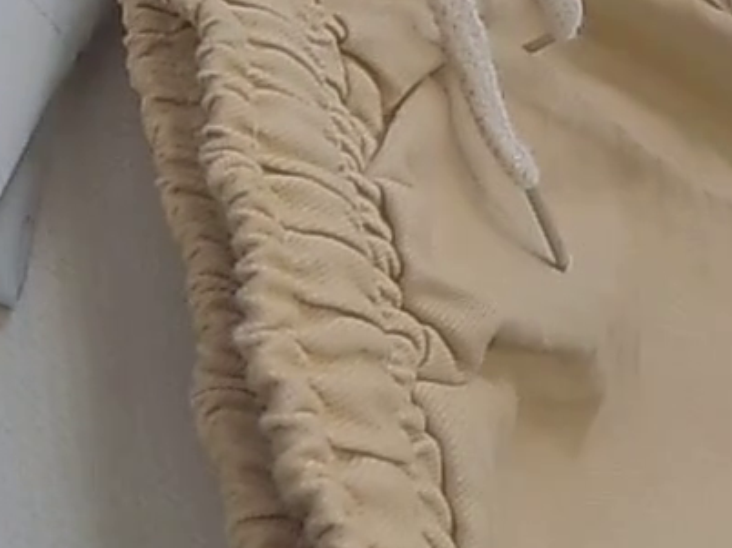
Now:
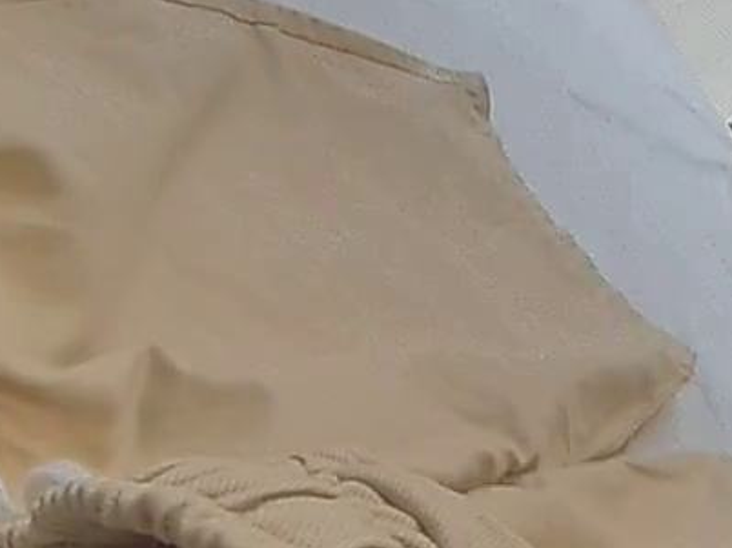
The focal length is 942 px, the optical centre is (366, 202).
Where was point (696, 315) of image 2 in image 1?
out of view
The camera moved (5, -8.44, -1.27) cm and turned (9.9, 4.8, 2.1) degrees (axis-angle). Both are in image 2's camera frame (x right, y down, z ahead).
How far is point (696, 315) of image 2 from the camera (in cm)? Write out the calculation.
Same point in image 1: out of view, so can't triangulate
Depth by eye ≈ 67.4 cm
